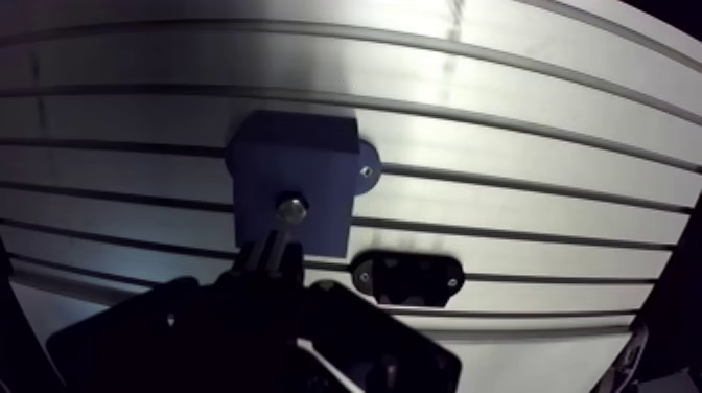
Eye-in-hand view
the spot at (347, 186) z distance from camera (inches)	9.3
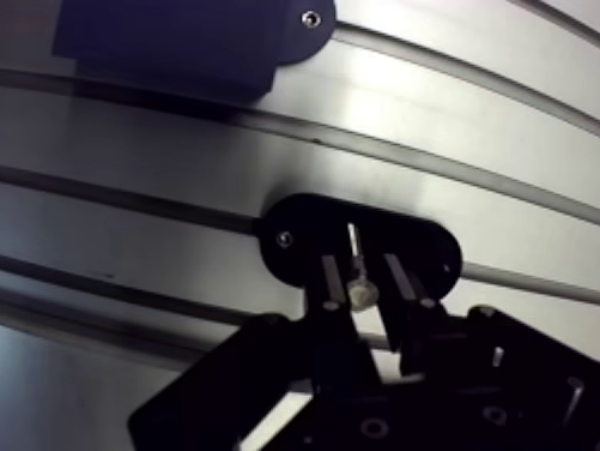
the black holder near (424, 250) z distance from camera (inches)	8.7
